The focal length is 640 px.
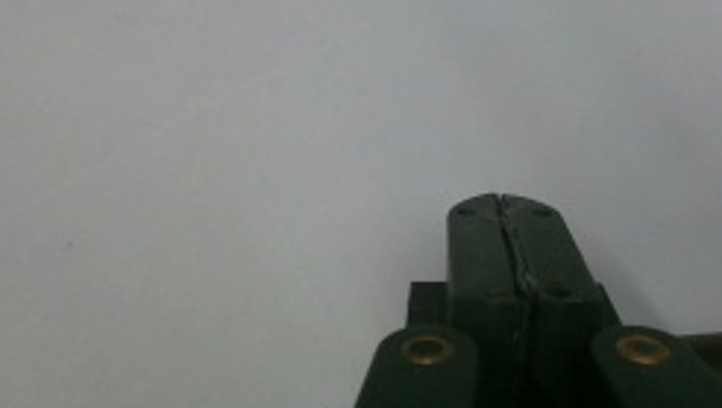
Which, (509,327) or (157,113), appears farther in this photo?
(157,113)

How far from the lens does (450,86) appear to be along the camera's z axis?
0.133 meters

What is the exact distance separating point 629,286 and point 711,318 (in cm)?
1.6

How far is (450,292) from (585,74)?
72mm

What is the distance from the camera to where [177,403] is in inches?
5.01

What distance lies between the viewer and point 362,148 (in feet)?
0.439

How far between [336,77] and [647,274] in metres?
0.076

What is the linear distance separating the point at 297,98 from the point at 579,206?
6.4cm

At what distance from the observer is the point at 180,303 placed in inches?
5.23

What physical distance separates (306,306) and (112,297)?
1.60 inches

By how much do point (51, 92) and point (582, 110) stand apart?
11.8 centimetres

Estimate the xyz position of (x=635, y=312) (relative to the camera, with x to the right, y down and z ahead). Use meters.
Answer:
(0.051, 0.020, 0.112)

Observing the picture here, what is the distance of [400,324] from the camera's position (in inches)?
4.77

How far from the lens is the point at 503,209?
0.313 feet

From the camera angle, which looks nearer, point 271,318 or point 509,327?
point 509,327

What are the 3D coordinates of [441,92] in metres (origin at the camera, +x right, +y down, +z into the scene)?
(0.017, -0.023, 0.133)

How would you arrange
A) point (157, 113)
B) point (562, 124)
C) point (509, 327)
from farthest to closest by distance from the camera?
1. point (157, 113)
2. point (562, 124)
3. point (509, 327)

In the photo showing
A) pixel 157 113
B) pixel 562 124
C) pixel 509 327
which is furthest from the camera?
pixel 157 113

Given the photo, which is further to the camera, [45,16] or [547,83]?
[45,16]

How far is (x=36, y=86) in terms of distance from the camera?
0.512ft

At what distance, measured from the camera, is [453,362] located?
0.068 metres

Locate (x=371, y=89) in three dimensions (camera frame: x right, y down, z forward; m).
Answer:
(0.003, -0.024, 0.137)

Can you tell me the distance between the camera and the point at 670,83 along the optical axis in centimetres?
12.3
